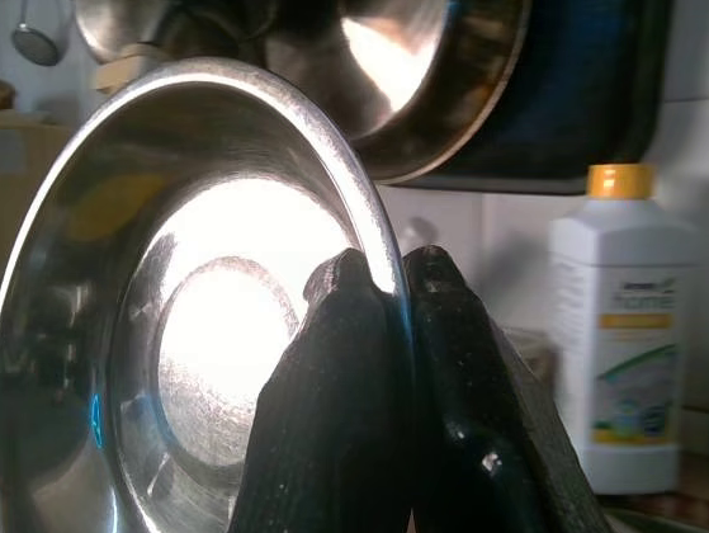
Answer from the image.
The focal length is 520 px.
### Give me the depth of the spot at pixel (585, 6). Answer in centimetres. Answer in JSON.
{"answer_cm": 34.9}

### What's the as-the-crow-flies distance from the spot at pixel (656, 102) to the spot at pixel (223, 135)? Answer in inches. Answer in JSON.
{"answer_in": 14.1}

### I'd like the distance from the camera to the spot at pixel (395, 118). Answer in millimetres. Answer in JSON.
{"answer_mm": 396}

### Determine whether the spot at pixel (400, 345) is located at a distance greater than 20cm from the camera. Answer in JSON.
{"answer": false}

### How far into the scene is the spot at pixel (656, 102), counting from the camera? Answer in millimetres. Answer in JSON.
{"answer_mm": 372}

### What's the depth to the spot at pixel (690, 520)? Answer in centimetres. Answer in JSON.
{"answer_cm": 34.5}

